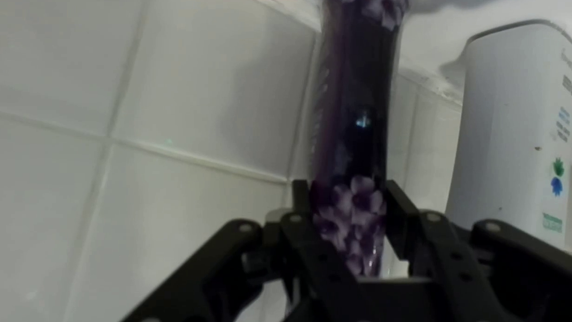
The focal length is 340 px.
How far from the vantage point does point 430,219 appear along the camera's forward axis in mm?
124

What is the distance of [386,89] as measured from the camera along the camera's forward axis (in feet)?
0.516

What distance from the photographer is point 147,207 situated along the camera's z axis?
0.611 feet

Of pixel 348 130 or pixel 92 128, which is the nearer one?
pixel 348 130

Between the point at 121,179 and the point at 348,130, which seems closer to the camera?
the point at 348,130

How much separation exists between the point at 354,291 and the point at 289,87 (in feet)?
0.561

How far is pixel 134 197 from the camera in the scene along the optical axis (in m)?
0.183

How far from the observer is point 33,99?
16.3 cm

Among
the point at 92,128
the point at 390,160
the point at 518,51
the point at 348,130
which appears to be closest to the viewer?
the point at 348,130

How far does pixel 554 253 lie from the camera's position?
0.105 m

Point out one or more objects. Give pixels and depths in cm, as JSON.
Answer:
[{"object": "bottle", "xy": [357, 133], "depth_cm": 15.0}]

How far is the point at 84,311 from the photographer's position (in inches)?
6.76

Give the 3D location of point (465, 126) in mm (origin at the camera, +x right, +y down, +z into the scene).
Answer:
(111, -21, 213)

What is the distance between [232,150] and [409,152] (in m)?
0.161

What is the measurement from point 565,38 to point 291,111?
163 mm

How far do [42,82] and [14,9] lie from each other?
3.6 centimetres

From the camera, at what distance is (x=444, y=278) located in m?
0.088

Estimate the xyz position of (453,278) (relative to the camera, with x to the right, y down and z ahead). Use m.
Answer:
(0.043, 0.030, 0.087)
